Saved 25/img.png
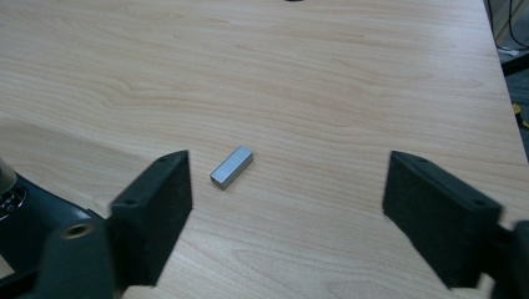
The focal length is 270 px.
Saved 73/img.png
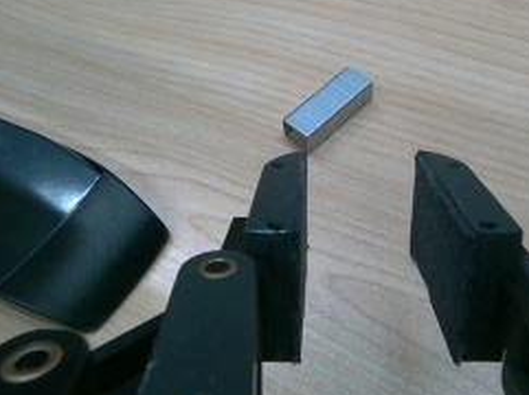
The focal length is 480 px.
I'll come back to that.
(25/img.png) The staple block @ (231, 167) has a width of 15mm.
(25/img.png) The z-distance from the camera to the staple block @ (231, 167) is 200mm.
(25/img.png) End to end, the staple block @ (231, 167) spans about 37mm.
